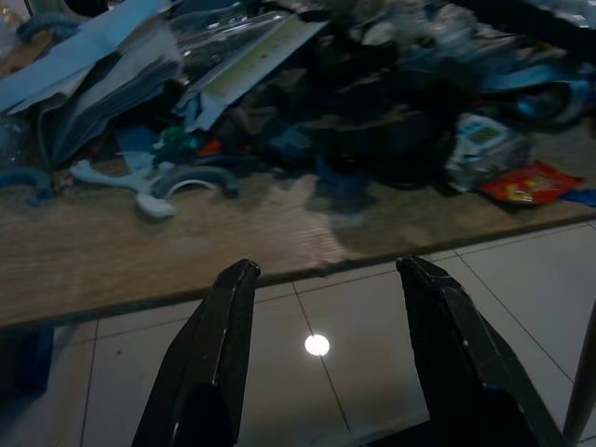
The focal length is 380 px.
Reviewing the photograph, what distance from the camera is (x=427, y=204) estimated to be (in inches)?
9.74

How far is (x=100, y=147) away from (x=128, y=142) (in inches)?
0.88

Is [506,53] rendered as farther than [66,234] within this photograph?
Yes

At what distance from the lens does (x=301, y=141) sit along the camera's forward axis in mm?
273

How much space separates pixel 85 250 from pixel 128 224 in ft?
0.092

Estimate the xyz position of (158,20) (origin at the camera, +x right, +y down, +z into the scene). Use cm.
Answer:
(-10.6, -14.9, 27.9)

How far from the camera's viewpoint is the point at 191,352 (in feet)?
0.239

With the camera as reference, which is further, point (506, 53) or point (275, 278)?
point (506, 53)

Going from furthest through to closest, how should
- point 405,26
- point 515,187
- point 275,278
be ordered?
1. point 405,26
2. point 515,187
3. point 275,278

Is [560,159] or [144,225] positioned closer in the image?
[144,225]

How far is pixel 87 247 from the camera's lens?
0.712ft

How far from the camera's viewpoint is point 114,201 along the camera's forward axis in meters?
0.250

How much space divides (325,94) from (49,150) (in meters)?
0.207

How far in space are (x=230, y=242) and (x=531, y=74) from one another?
0.277 m

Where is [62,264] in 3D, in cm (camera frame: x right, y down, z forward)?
(-13.0, 2.2, 20.7)

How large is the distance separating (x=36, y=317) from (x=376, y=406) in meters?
0.835

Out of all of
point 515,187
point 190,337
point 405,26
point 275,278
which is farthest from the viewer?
point 405,26

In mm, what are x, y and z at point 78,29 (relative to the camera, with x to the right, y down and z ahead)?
(-169, -146, 288)

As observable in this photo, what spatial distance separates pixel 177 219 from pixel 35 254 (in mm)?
78

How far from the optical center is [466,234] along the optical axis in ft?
0.745

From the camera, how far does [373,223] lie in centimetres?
23.4

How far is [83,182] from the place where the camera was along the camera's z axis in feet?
0.873

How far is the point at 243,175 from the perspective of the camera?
0.896 feet
